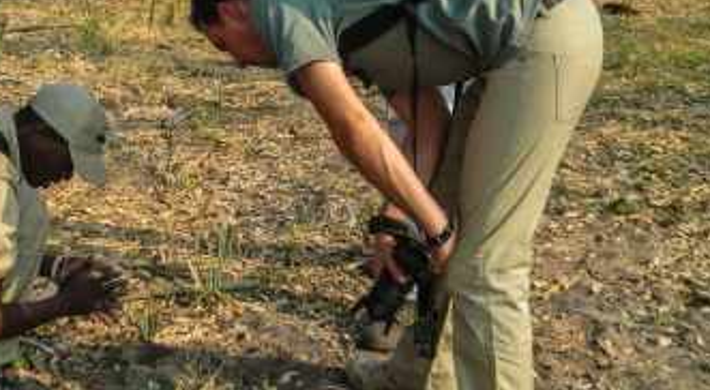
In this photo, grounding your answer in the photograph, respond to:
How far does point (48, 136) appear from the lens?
2110 millimetres

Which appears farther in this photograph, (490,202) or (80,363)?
(80,363)

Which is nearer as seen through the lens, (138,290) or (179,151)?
(138,290)

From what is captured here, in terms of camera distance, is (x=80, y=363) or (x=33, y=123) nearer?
(x=33, y=123)

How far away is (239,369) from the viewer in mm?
2564

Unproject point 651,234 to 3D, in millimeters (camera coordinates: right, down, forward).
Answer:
(1055, 139, 3465)

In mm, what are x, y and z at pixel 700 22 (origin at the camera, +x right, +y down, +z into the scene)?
(2309, -1173, 6464)

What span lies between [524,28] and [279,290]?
148 centimetres

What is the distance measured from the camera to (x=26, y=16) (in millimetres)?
6178

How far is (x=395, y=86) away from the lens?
1.88 metres

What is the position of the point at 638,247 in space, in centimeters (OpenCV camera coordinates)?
(98, 18, 337)

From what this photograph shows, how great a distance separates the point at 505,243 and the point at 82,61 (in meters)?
3.92

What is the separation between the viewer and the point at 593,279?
10.3 feet

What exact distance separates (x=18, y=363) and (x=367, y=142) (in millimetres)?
1344

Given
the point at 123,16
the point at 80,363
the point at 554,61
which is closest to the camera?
the point at 554,61

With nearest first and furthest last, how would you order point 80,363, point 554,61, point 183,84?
1. point 554,61
2. point 80,363
3. point 183,84

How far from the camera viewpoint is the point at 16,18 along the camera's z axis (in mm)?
6095

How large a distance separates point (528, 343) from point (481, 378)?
0.12 meters

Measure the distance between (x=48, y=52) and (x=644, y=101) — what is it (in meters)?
3.35

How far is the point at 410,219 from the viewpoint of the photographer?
1.90m

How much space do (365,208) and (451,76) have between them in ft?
5.70

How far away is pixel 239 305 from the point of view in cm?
288

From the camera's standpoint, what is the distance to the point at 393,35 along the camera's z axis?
5.72ft
